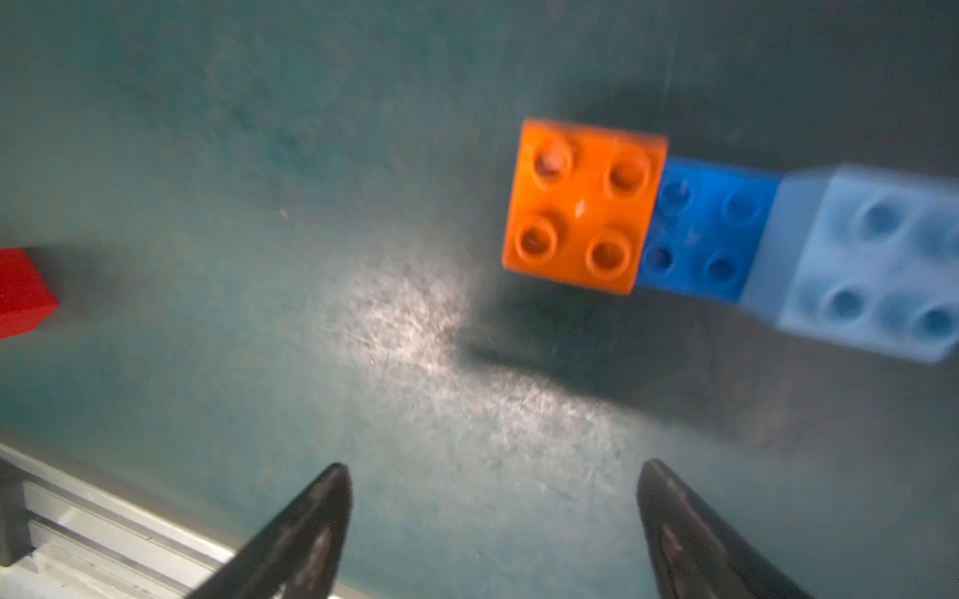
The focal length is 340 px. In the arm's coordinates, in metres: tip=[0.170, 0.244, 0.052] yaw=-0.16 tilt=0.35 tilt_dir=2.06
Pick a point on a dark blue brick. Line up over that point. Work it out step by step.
Dark blue brick: pixel (706, 227)
Going straight down, the gripper lands at: (507, 407)
Gap right in the picture ≈ 0.055 m
Gap up in the picture ≈ 0.068 m
Picture right, in the arm's axes = (cos(yaw), sin(yaw)) = (cos(-0.16), sin(-0.16)) = (0.987, -0.159)
Picture up, in the arm's axes = (-sin(yaw), cos(yaw)) = (0.159, 0.987)
Move = gap right × picture right + gap up × picture up = 0.055 × (0.987, -0.159) + 0.068 × (0.159, 0.987) = (0.065, 0.058) m
Goal = tip + move = (0.170, 0.244) + (0.065, 0.058) = (0.235, 0.302) m
Distance to move = √(0.065² + 0.058²) = 0.087 m
Lined up before the move (within 0.02 m)? 0.087 ≥ 0.02, so no
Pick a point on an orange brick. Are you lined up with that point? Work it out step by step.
Orange brick: pixel (584, 208)
Going straight down, the gripper lands at: (507, 407)
Gap right in the picture ≈ 0.023 m
Gap up in the picture ≈ 0.072 m
Picture right, in the arm's axes = (cos(yaw), sin(yaw)) = (cos(-0.16), sin(-0.16)) = (0.987, -0.159)
Picture up, in the arm's axes = (-sin(yaw), cos(yaw)) = (0.159, 0.987)
Move = gap right × picture right + gap up × picture up = 0.023 × (0.987, -0.159) + 0.072 × (0.159, 0.987) = (0.034, 0.067) m
Goal = tip + move = (0.170, 0.244) + (0.034, 0.067) = (0.204, 0.311) m
Distance to move = √(0.034² + 0.067²) = 0.075 m
Lined up (within 0.02 m)? 0.075 ≥ 0.02, so no
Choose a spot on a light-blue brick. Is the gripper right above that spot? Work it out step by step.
Light-blue brick: pixel (872, 265)
Going straight down, the gripper lands at: (507, 407)
Gap right in the picture ≈ 0.080 m
Gap up in the picture ≈ 0.061 m
Picture right, in the arm's axes = (cos(yaw), sin(yaw)) = (cos(-0.16), sin(-0.16)) = (0.987, -0.159)
Picture up, in the arm's axes = (-sin(yaw), cos(yaw)) = (0.159, 0.987)
Move = gap right × picture right + gap up × picture up = 0.080 × (0.987, -0.159) + 0.061 × (0.159, 0.987) = (0.089, 0.047) m
Goal = tip + move = (0.170, 0.244) + (0.089, 0.047) = (0.259, 0.291) m
Distance to move = √(0.089² + 0.047²) = 0.101 m
Lined up (within 0.02 m)? 0.101 ≥ 0.02, so no
